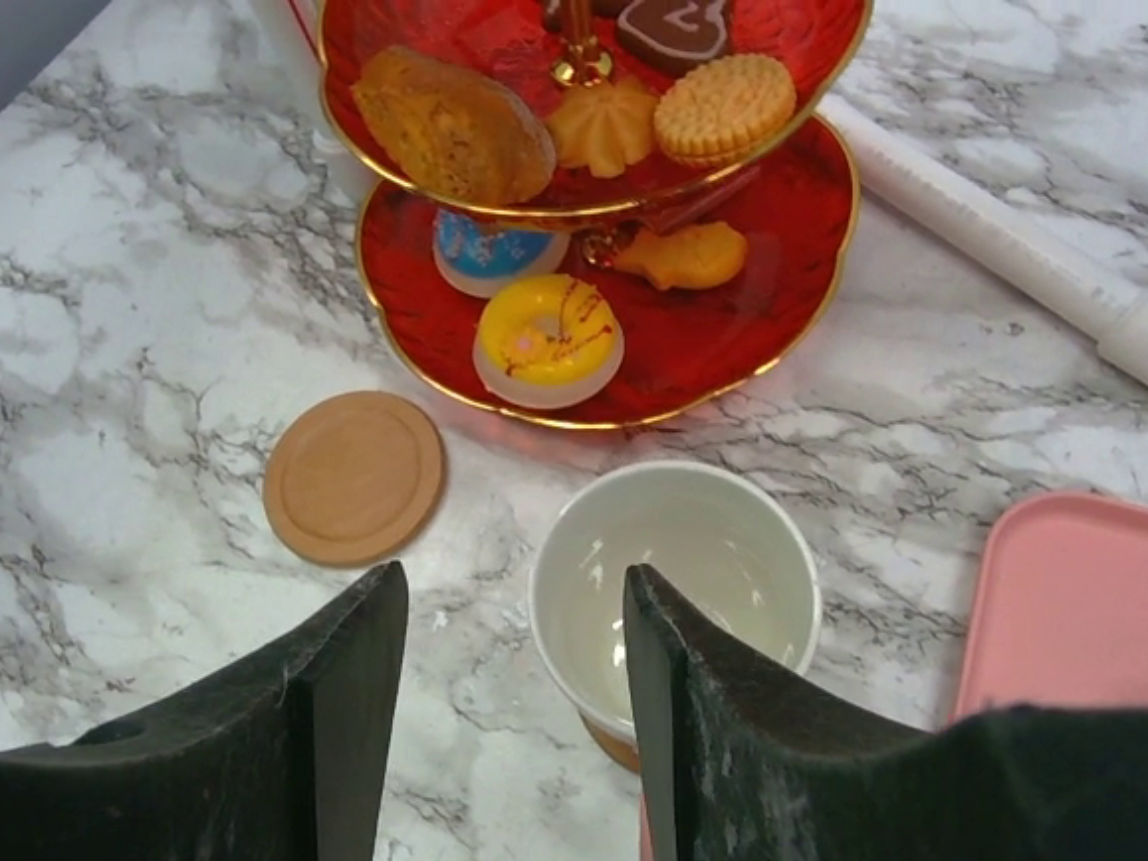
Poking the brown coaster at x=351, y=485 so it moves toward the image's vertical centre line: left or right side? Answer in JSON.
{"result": "left"}

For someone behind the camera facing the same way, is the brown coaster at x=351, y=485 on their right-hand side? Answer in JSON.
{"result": "no"}

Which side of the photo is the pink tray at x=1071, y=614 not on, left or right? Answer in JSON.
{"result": "left"}

